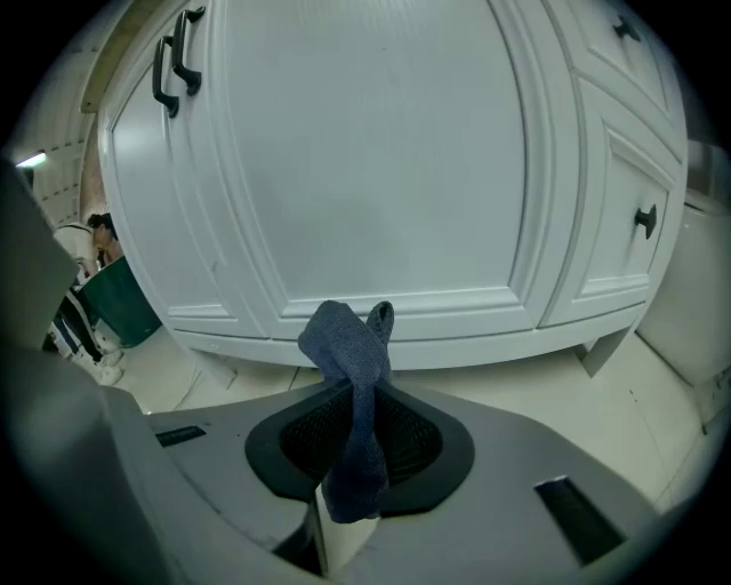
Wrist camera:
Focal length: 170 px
<question>Less than 6 inches from the camera: is that where the surface at 411,398 is? Yes or no?</question>
<answer>Yes</answer>
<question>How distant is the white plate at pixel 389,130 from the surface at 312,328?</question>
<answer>Not visible</answer>
<question>Give the depth of the surface at 335,377 relative to the camera.</question>
<answer>4.1 inches</answer>
<question>How far into the scene is the blue cloth, counting from the camera?</question>
<answer>4.2 inches</answer>
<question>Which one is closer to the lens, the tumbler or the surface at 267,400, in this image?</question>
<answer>Tumbler not found</answer>
